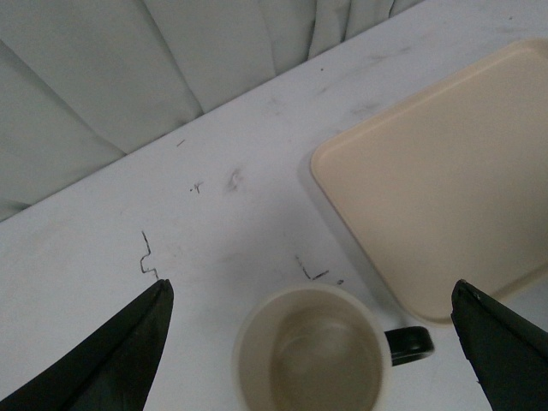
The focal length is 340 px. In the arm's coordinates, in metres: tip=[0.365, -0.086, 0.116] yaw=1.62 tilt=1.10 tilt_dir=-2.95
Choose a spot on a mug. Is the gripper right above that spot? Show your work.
Mug: pixel (313, 360)
Where the gripper would land: (344, 371)
Offset right in the picture ≈ -0.024 m
Offset up in the picture ≈ 0.009 m
Picture right, in the arm's axes = (cos(yaw), sin(yaw)) = (cos(1.62), sin(1.62)) = (-0.049, 0.999)
Picture up, in the arm's axes = (-sin(yaw), cos(yaw)) = (-0.999, -0.049)
Move = offset right * picture right + offset up * picture up = -0.024 * (-0.049, 0.999) + 0.009 * (-0.999, -0.049) = (-0.008, -0.024) m
Target = tip + move = (0.365, -0.086) + (-0.008, -0.024) = (0.357, -0.110) m
Length of the move = sqrt((-0.008)^2 + (-0.024)^2) = 0.025 m
Lined up (within 0.02 m)? 0.025 >= 0.02, so no
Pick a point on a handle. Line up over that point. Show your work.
Handle: pixel (410, 342)
Where the gripper would land: (344, 371)
Offset right in the picture ≈ 0.044 m
Offset up in the picture ≈ 0.007 m
Picture right, in the arm's axes = (cos(yaw), sin(yaw)) = (cos(1.62), sin(1.62)) = (-0.049, 0.999)
Picture up, in the arm's axes = (-sin(yaw), cos(yaw)) = (-0.999, -0.049)
Move = offset right * picture right + offset up * picture up = 0.044 * (-0.049, 0.999) + 0.007 * (-0.999, -0.049) = (-0.009, 0.044) m
Target = tip + move = (0.365, -0.086) + (-0.009, 0.044) = (0.356, -0.042) m
Length of the move = sqrt((-0.009)^2 + 0.044^2) = 0.045 m
Lined up to begin with (within 0.02 m)? 0.045 >= 0.02, so no
